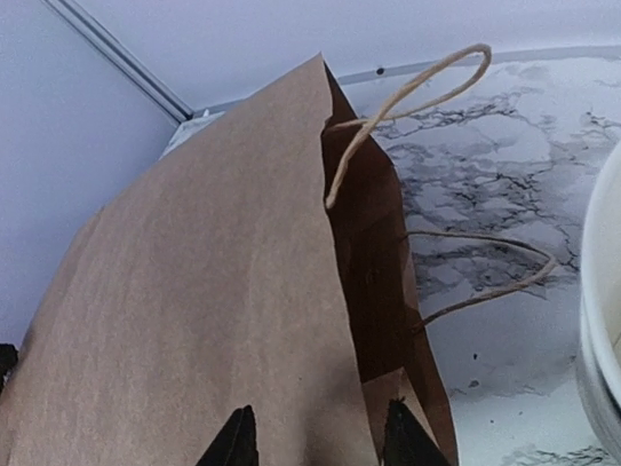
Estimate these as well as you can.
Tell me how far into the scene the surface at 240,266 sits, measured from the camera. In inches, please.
6.1 inches

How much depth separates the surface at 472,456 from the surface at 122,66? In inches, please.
17.2 inches

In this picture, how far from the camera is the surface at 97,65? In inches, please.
23.5 inches

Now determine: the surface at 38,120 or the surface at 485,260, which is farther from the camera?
the surface at 38,120

